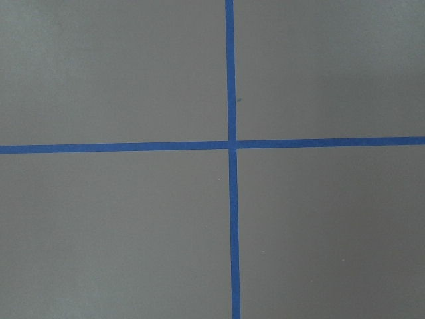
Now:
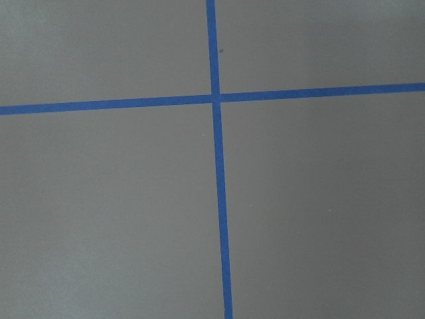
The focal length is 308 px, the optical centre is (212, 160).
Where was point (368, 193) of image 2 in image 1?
[382, 243]
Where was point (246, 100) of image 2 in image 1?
[262, 147]
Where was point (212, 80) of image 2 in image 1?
[229, 127]
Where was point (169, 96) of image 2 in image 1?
[188, 141]
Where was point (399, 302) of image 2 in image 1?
out of view
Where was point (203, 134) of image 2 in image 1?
[219, 178]
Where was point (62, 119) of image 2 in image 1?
[85, 159]
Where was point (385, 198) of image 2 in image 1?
[399, 249]
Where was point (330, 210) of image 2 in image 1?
[343, 259]
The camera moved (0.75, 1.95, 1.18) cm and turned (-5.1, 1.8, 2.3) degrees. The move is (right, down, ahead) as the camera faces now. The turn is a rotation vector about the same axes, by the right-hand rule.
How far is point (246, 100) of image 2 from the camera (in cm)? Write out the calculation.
In image 1: (262, 147)
Lens distortion: small
With the camera's turn undone = (262, 147) rotated by (5.1, -1.8, -2.3) degrees = (251, 118)
Parallax in y = 118 - 100 = 18 px
Pixels from centre = 118 - 160 = -42 px
Depth = (focal length × move down - pixels from centre × move ahead) / parallax = (308 × 1.95 - (-42) × 1.18) / 18 = (600.6 - (-49.56)) / 18 = 650.16 / 18 = 36.1 cm
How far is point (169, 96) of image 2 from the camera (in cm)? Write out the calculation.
In image 1: (188, 141)
Lens distortion: small
With the camera's turn undone = (188, 141) rotated by (5.1, -1.8, -2.3) degrees = (177, 114)
Parallax in y = 114 - 96 = 18 px
Pixels from centre = 114 - 160 = -46 px
Depth = (focal length × move down - pixels from centre × move ahead) / parallax = (308 × 1.95 - (-46) × 1.18) / 18 = (600.6 - (-54.28)) / 18 = 654.88 / 18 = 36.4 cm
